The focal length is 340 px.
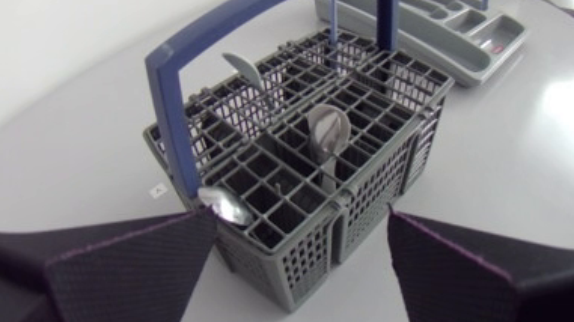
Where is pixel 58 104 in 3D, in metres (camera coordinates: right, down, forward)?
(-0.404, -0.087, 0.496)

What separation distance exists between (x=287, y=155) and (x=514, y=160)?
0.968 ft

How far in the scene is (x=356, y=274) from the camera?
28.1 cm

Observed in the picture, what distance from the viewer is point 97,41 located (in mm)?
561

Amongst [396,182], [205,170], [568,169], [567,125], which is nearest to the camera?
[205,170]

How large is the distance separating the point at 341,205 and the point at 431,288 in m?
0.121

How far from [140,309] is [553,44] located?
0.793 m

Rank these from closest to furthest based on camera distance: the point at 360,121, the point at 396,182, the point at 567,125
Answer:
1. the point at 360,121
2. the point at 396,182
3. the point at 567,125

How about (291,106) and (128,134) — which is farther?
(128,134)

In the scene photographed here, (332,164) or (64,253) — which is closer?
(64,253)

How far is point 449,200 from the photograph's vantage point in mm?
319

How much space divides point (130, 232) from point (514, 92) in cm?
53.0

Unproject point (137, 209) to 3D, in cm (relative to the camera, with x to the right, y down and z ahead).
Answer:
(-16.2, 5.5, 34.4)

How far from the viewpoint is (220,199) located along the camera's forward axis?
171mm

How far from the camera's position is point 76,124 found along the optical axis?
45.5 centimetres

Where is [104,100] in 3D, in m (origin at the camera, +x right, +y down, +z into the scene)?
(-0.295, -0.091, 0.487)

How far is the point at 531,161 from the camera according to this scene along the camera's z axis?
33.8 cm

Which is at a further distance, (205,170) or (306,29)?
(306,29)

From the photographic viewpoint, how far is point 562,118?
1.246 ft

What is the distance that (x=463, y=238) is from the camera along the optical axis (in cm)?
6.3

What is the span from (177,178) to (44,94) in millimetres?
540

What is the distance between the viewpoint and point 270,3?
0.167 m

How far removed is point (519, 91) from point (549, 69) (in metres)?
0.128
